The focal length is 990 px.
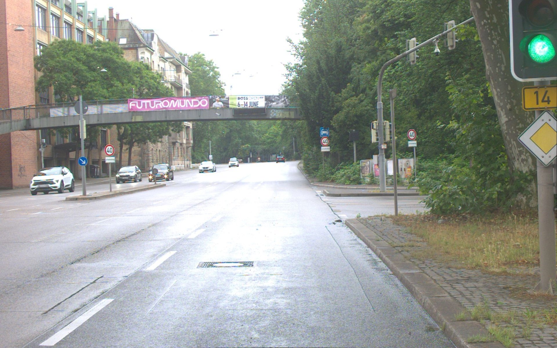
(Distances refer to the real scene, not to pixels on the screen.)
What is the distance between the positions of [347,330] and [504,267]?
3.49 metres

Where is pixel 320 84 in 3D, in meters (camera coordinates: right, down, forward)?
(2.89, -5.68, 66.22)

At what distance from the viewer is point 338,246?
57.8ft

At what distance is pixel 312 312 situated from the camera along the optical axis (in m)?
9.96

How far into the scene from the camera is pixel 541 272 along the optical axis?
11.9 metres

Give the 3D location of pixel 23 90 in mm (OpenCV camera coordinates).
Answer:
(-20158, -6365, 79099)

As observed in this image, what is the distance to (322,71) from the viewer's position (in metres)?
66.3

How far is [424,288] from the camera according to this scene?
10.8 metres

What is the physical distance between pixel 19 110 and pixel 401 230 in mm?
55460

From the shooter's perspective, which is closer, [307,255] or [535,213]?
[307,255]

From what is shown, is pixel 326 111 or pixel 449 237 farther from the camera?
pixel 326 111

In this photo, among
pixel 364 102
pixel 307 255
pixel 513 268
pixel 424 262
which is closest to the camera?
pixel 513 268

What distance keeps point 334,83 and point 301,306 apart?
171ft

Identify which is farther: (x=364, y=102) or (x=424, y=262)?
(x=364, y=102)

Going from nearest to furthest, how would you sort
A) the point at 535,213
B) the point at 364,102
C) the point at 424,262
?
the point at 424,262, the point at 535,213, the point at 364,102

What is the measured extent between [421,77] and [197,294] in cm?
4638

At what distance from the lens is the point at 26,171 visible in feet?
260

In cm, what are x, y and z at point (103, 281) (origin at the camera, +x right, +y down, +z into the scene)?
(-223, 142, 1278)

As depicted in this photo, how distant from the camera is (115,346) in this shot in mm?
8272

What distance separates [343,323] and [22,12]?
74.7 meters

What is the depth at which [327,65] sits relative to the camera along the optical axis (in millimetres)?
65077

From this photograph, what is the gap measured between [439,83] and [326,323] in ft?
194

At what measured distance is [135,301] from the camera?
429 inches
